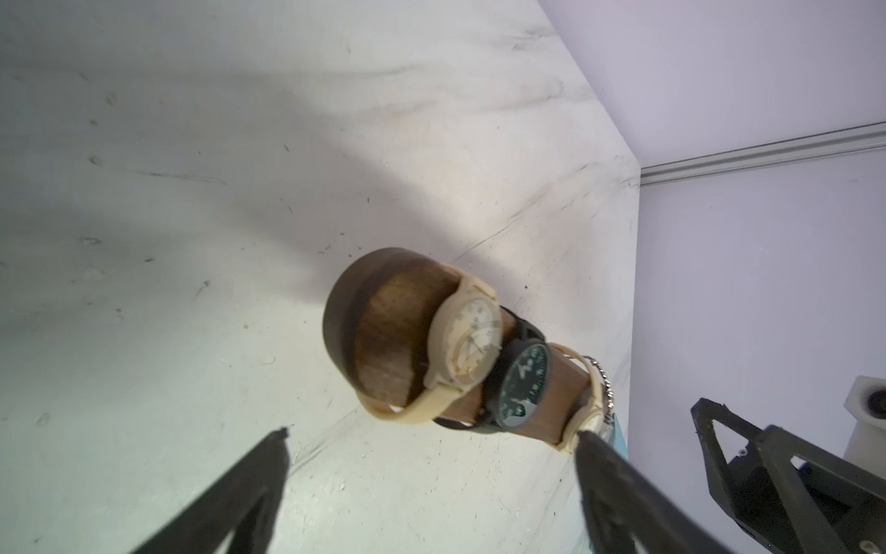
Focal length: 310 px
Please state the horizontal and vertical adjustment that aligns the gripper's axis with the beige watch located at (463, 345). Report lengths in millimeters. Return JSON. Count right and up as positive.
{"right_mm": 9, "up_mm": 20}
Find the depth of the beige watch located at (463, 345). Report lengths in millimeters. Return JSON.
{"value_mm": 105}
